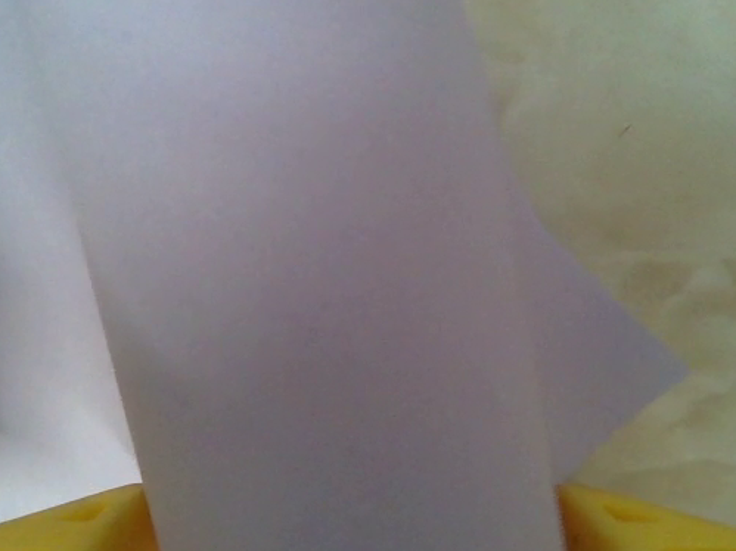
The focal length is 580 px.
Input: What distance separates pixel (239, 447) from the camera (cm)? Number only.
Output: 8.3
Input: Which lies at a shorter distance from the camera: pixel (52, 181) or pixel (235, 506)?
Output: pixel (235, 506)
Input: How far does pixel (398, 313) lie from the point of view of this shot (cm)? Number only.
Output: 8.7
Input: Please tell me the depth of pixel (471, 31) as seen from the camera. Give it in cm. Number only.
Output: 8.9
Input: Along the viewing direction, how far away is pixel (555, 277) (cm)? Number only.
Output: 9.1
